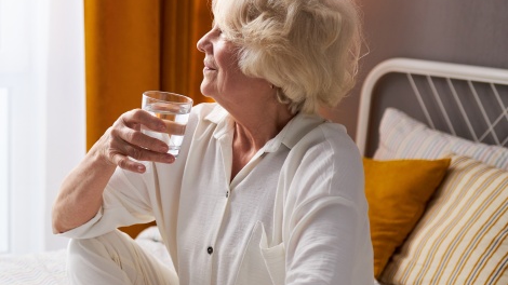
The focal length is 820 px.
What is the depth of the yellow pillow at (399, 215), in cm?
237.3
